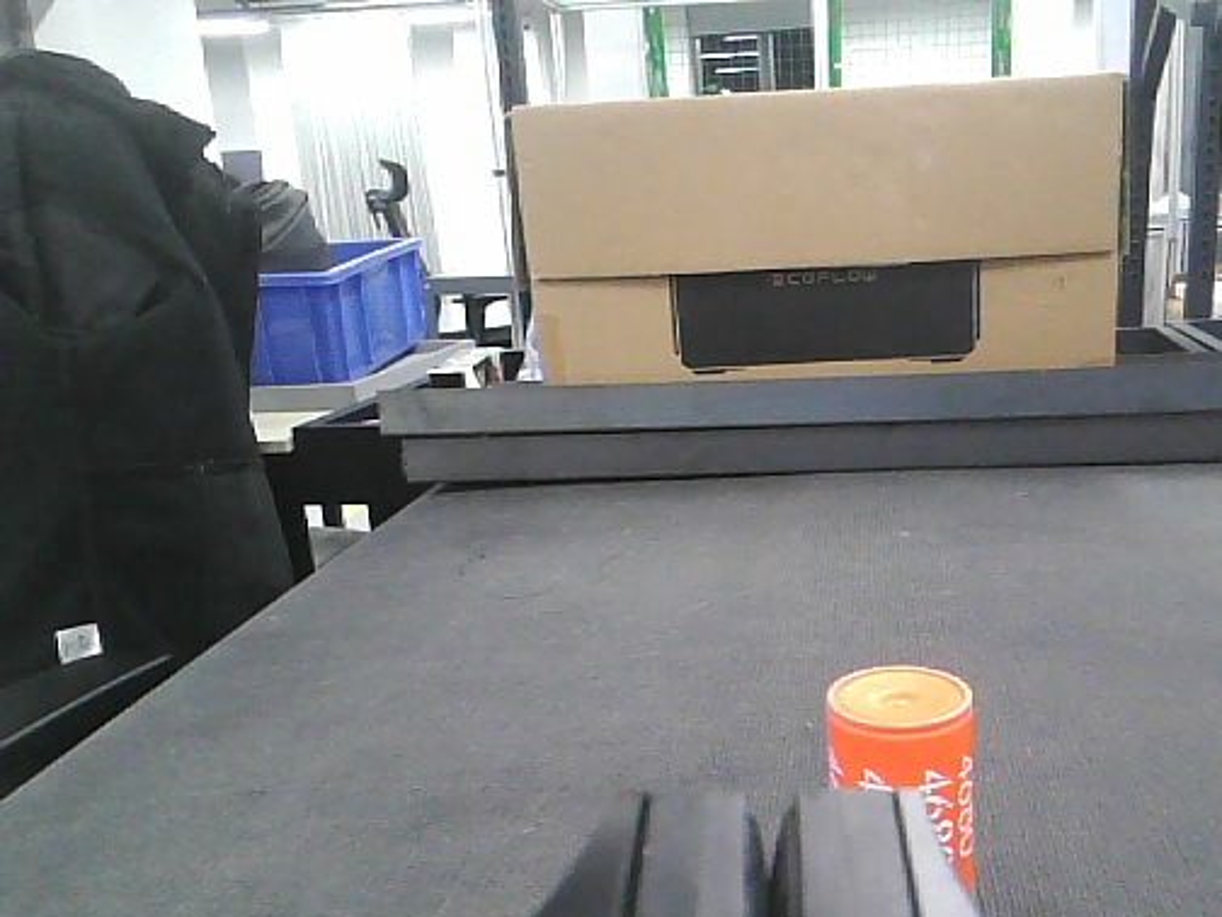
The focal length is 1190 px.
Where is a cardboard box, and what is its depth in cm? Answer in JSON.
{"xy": [837, 231], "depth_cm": 94.2}
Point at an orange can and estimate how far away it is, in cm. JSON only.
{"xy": [903, 721], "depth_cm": 43.6}
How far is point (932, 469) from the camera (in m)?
0.91
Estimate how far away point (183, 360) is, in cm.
122.4
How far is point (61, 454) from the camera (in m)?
1.18
